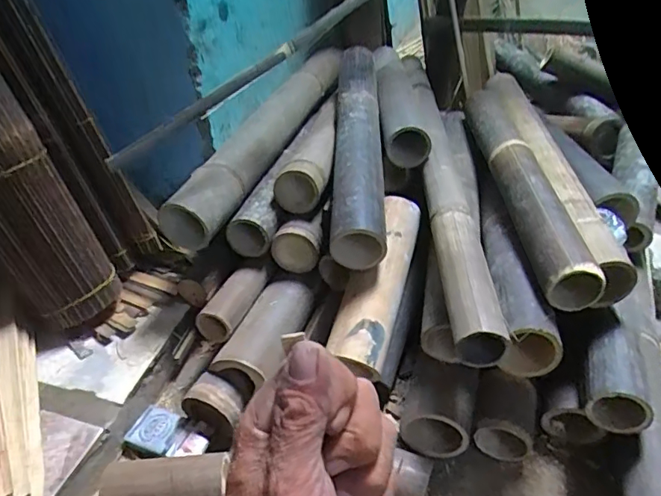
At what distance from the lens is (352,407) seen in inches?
9.52

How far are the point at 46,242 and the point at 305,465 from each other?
56.8cm

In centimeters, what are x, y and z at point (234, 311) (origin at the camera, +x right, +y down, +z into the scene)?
(-12.1, 8.0, 63.9)

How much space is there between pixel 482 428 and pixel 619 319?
0.20 meters

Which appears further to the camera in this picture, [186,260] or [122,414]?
[186,260]

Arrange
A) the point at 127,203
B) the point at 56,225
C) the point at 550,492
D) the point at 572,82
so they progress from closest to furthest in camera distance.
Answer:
1. the point at 550,492
2. the point at 56,225
3. the point at 127,203
4. the point at 572,82

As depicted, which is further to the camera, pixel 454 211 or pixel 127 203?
pixel 127 203

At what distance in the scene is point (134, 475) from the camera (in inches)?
20.45

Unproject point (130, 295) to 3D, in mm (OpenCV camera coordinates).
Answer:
(-283, 67, 717)

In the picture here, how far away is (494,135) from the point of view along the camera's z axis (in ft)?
2.33

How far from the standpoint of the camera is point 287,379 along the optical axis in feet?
0.76

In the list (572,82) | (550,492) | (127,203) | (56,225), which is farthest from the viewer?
(572,82)

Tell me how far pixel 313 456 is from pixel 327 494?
0.063 ft

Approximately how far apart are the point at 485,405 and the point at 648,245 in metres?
0.36

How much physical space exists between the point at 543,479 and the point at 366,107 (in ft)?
1.77

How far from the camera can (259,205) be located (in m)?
0.71

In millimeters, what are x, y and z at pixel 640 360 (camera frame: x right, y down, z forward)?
(324, 118, 531)

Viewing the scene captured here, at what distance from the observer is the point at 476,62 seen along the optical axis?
3.764 feet

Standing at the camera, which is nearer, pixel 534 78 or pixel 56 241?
pixel 56 241

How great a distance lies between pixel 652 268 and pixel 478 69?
63.6 cm

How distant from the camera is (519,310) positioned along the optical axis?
0.51 metres

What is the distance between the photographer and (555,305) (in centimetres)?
51.0

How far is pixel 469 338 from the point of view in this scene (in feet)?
1.53
